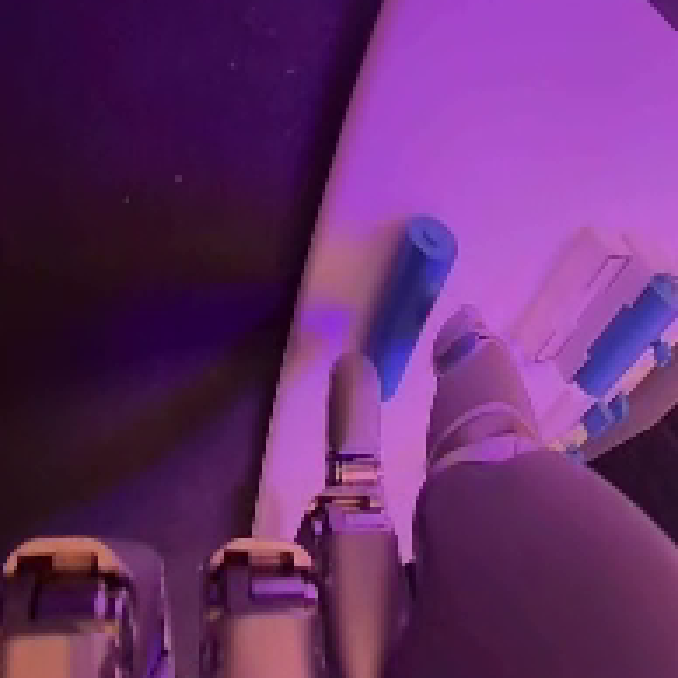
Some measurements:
In this image, the depth of the white task board at pixel (536,127) is roughly 123 mm.
The white task board at pixel (536,127) lies at a distance from the blue peg at pixel (410,298) of about 53 mm.
The camera sees pixel (407,124) at a depth of 107 mm.
Between pixel (85,298) and pixel (138,106), the distance is 36 mm.
From the lens, the blue peg at pixel (410,298) is about 125 mm away.
Pixel (138,106) has a depth from the camera of 81 mm.
The direct distance between pixel (225,522) and pixel (36,498) works out to 84 mm.
The z-distance from the camera to pixel (85,298) is 99 mm.
